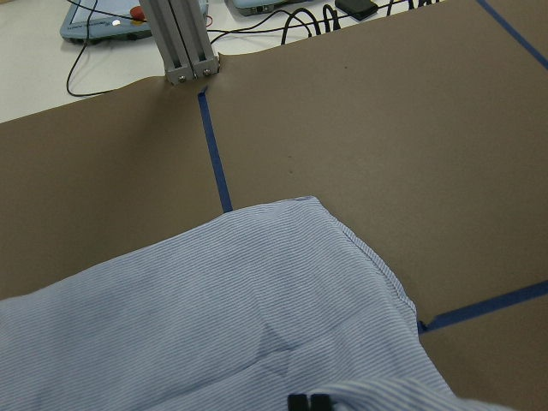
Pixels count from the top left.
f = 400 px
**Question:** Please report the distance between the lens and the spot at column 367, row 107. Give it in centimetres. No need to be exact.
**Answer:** 46

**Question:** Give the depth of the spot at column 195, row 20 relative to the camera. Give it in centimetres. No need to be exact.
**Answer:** 46

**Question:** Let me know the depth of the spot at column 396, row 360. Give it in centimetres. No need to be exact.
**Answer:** 29

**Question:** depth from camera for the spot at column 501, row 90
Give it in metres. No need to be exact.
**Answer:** 0.44

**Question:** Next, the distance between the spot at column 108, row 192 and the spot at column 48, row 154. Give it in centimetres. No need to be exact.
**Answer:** 11

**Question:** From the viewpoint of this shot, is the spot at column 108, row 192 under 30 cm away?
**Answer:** No.

